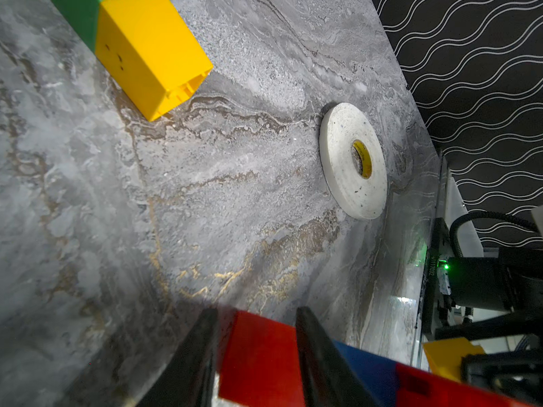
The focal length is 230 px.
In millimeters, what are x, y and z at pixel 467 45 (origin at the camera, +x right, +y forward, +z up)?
(348, 413, 264)

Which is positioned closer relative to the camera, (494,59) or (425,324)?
(425,324)

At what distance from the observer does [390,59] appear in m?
0.412

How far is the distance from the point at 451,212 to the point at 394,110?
261 mm

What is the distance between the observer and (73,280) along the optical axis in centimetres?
9.0

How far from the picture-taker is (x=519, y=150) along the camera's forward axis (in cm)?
46.6

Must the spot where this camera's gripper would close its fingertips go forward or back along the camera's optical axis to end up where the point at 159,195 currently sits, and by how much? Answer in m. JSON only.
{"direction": "forward", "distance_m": 0.019}

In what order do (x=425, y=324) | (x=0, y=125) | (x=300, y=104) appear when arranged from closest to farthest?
(x=0, y=125) → (x=300, y=104) → (x=425, y=324)

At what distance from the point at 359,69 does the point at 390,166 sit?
134 mm

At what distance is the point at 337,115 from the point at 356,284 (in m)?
0.157

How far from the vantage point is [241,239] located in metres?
0.146

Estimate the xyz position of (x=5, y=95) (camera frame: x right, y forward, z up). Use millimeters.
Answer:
(-105, 83, 40)

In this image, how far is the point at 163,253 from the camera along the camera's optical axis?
0.374ft

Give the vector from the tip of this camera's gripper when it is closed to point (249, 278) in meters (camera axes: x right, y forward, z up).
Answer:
(-0.009, 0.049, 0.002)

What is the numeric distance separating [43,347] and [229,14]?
0.702 ft

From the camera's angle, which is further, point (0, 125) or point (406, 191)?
point (406, 191)

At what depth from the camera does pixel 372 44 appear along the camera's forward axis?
0.368 meters

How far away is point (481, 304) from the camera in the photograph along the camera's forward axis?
0.307 m

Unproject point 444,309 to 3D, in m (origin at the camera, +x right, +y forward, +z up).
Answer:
(0.229, 0.324, -0.132)

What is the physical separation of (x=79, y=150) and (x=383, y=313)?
282 millimetres

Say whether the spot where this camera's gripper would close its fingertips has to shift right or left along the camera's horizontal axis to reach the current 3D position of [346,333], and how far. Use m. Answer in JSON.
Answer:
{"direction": "right", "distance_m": 0.068}

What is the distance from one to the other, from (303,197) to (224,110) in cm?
9.0

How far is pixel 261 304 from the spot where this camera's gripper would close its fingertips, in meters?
0.054

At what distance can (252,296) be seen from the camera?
145 mm

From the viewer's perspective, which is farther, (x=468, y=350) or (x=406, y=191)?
(x=406, y=191)

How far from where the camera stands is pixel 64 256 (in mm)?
89

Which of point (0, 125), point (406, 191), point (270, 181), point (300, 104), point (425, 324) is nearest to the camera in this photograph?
point (0, 125)
